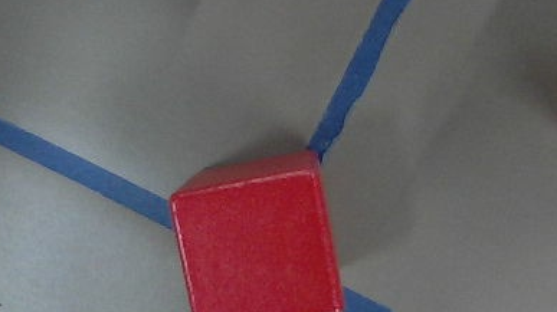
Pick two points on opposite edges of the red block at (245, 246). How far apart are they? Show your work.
Physical size ≈ 4.8 cm
Edge pixels: (182, 258), (330, 231)
Apparent size = √((330 − 182)² + (258 − 231)²) = 150 px
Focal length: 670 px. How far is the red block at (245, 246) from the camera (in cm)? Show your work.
Distance = focal length × physical size / apparent size = 670 × 4.8 / 150 = 21.4 cm
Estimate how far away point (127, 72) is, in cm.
26.0
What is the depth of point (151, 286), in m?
0.267
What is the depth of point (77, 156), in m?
0.264
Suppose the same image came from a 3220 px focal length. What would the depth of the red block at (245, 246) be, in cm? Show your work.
Distance = focal length × physical size / apparent size = 3220 × 4.8 / 150 = 103.0 cm
